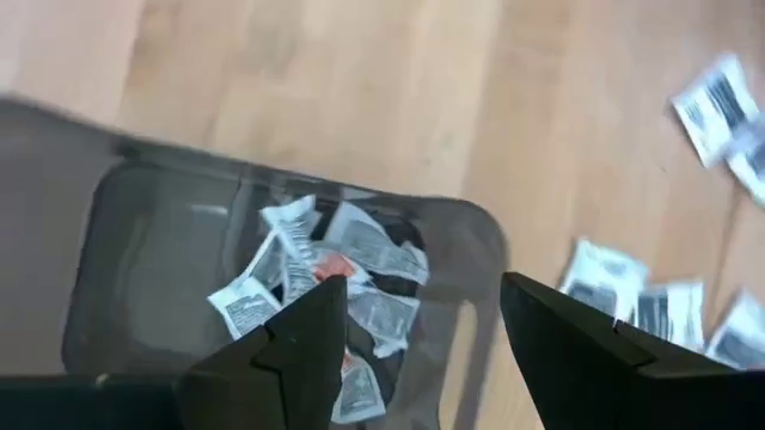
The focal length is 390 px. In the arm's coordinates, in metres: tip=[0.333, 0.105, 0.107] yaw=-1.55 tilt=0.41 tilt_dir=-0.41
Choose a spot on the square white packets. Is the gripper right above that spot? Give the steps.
Square white packets: at (383, 315)
Spot straight below the gripper: (373, 259)
Error right in the picture ≈ 0.005 m
Error up in the picture ≈ -0.030 m
Picture right, in the arm's axes = (cos(yaw), sin(yaw)) = (cos(-1.55), sin(-1.55)) = (0.021, -1.000)
Picture up, in the arm's axes = (-sin(yaw), cos(yaw)) = (1.000, 0.021)
Move = error right * picture right + error up * picture up = 0.005 * (0.021, -1.000) + (-0.030) * (1.000, 0.021) = (-0.030, -0.006) m
Target = tip + move = (0.333, 0.105) + (-0.030, -0.006) = (0.303, 0.099) m
Distance to move = sqrt((-0.030)^2 + (-0.006)^2) = 0.031 m
Lined up (within 0.02 m)? 0.031 >= 0.02, so no
